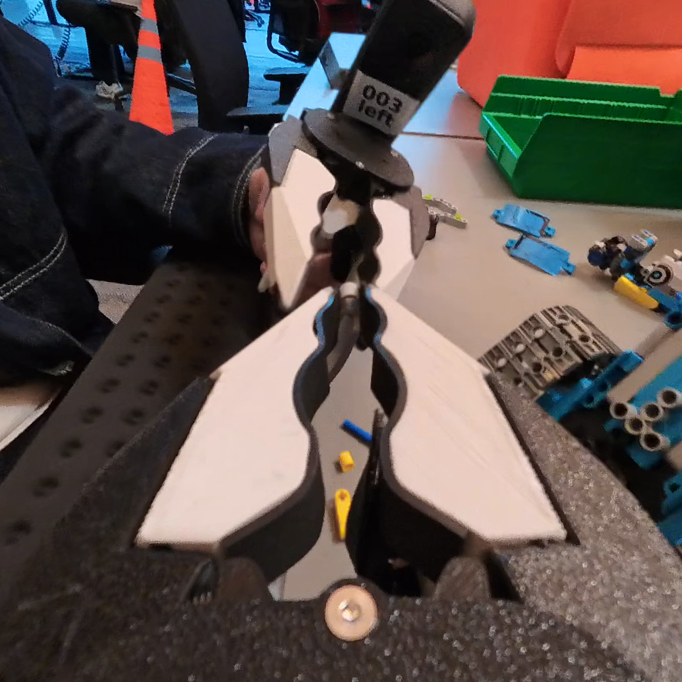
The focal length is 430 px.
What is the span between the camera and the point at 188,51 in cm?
100.8

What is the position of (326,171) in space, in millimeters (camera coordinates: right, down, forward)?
(-7, -87, 220)

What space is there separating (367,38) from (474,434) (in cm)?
22.6

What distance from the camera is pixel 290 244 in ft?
0.58

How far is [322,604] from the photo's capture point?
0.05 meters

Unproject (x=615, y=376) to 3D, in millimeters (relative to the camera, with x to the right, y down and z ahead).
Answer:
(124, 16, 191)

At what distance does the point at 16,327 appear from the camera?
27.6 centimetres

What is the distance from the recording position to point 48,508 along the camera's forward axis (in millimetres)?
201

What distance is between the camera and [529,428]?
0.263 feet

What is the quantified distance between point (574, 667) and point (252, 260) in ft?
1.14

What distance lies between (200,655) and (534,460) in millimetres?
57

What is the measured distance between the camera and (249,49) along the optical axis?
433.0cm

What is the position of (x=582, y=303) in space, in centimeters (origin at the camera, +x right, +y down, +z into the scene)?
(21.5, -3.4, 37.6)

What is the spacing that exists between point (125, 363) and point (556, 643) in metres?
0.27

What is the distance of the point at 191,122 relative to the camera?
9.560 ft

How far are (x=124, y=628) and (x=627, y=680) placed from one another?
0.06 m

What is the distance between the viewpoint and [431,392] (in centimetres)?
9.0

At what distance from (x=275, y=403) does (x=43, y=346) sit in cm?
26.6
